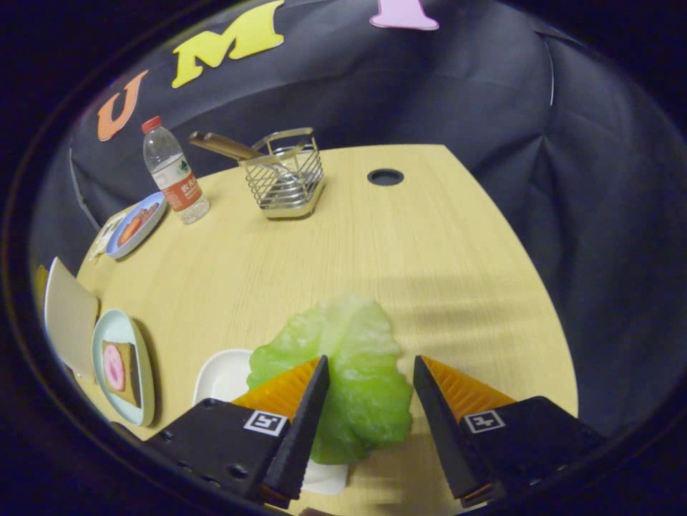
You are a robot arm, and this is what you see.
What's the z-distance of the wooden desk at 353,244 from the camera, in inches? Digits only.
9.9
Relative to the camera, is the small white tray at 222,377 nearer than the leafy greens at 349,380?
nope
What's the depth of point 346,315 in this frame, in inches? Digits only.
6.9
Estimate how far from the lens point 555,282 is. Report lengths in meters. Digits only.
0.417
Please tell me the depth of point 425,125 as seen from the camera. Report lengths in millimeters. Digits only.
488
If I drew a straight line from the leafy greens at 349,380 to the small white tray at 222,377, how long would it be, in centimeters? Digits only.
11.5
